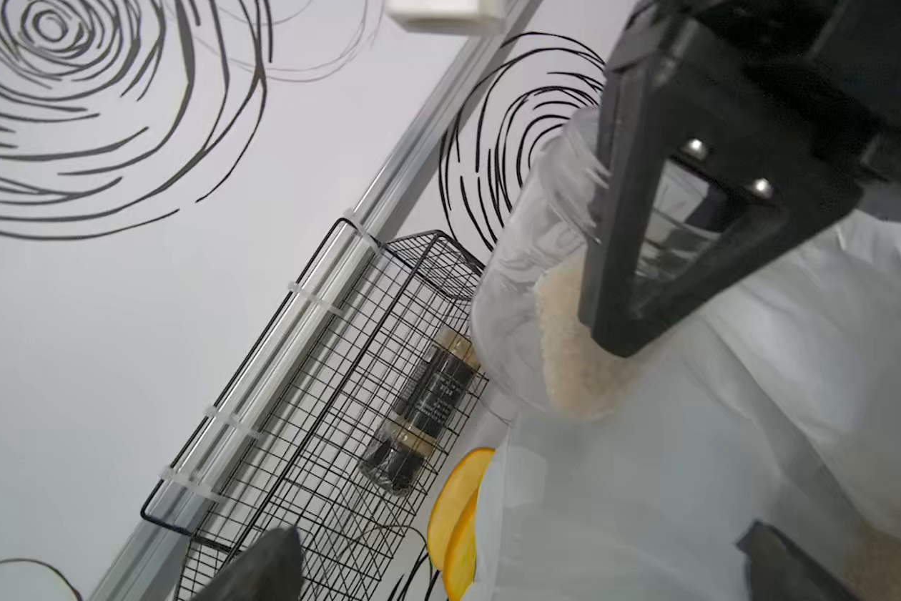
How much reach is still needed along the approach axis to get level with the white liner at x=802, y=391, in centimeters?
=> 15.3
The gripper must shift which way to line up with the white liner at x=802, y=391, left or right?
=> right
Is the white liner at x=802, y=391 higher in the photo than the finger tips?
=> yes
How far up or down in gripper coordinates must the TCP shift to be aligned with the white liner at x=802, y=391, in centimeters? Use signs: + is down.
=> 9.4
